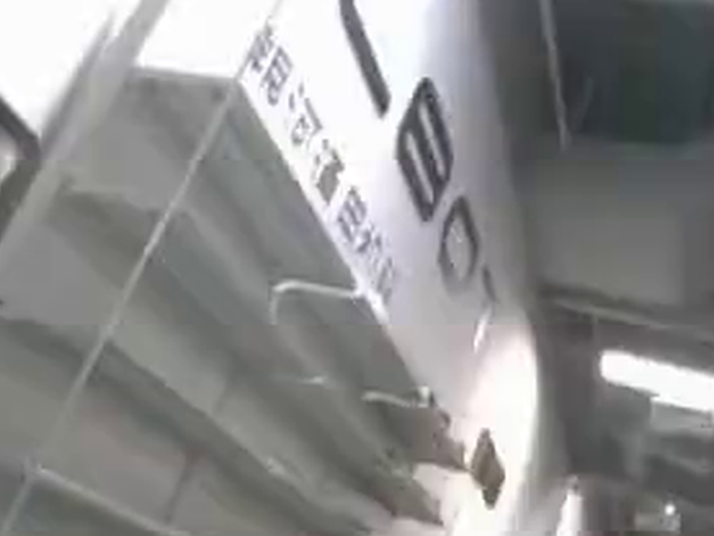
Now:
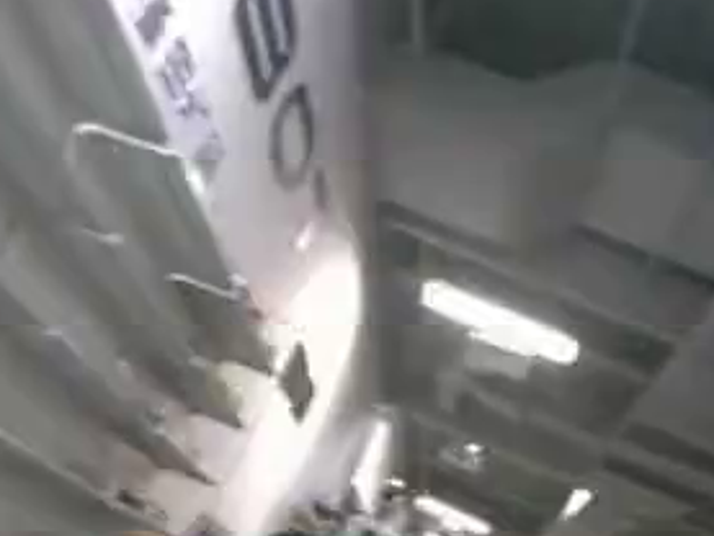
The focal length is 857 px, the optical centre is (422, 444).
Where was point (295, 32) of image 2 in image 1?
[450, 154]
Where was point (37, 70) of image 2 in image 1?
[242, 248]
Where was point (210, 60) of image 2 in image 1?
[379, 199]
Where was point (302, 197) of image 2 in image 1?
[473, 298]
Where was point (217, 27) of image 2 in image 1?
[383, 169]
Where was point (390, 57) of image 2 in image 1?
[539, 152]
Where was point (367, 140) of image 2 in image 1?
[527, 231]
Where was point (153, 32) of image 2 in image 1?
[330, 189]
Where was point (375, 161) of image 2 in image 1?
[536, 248]
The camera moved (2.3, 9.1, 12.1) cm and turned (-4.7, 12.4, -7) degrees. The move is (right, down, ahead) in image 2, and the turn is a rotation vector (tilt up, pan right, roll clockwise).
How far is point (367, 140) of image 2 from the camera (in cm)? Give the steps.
In image 1: (527, 231)
Lens distortion: small
With the camera's turn undone = (527, 231) rotated by (4.7, -12.4, 7) degrees = (371, 160)
Disparity in y = 160 − 140 = 20 px
Pixels from centre = 160 − 444 = -284 px
Depth = (focal length × move down − pixels from centre × move ahead) ÷ disparity = (857 × 9.1 − (-284) × 12.1) ÷ 20 = (7798.7 − (-3436.4)) ÷ 20 = 11235.1 ÷ 20 = 561.8 cm
